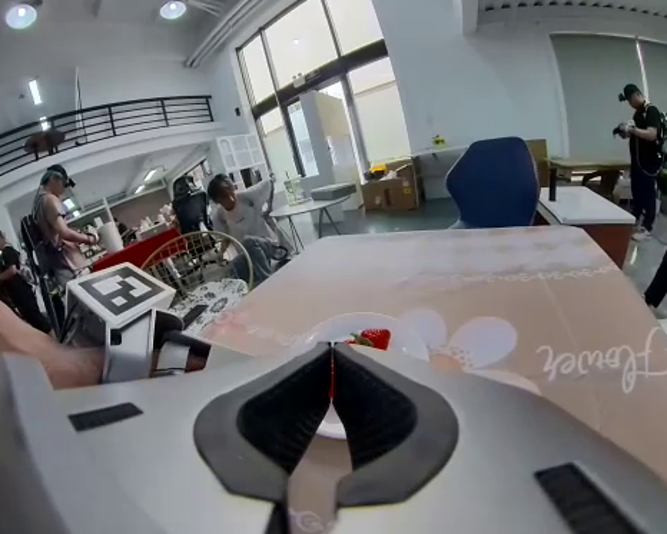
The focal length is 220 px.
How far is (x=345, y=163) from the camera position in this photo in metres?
3.156

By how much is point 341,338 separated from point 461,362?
137mm

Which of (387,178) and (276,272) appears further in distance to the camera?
(387,178)

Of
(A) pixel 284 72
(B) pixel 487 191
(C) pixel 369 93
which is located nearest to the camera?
(B) pixel 487 191

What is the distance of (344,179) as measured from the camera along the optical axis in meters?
3.159

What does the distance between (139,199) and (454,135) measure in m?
7.360

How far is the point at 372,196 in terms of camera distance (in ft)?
10.355

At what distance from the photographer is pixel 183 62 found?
10.866ft

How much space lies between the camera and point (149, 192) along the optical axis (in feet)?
15.484

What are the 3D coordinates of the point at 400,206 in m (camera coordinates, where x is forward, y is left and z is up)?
(2.973, -0.972, 0.858)

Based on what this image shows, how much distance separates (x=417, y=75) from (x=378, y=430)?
3.733m

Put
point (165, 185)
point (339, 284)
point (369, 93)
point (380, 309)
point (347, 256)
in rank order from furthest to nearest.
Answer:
point (165, 185), point (369, 93), point (347, 256), point (339, 284), point (380, 309)

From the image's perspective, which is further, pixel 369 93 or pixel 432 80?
pixel 369 93

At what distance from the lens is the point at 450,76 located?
2067mm

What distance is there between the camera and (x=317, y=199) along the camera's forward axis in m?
1.274

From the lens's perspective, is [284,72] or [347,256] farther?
[284,72]

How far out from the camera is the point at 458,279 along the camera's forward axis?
293 mm

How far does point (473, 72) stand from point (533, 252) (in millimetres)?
3384

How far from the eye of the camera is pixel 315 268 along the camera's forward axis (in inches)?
17.89

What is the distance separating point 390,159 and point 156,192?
6.261 metres

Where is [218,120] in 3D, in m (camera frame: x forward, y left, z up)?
(4.420, 3.024, 3.706)

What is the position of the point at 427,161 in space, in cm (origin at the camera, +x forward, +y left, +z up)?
(276.9, -138.4, 151.7)

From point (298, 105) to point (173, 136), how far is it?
2975 millimetres
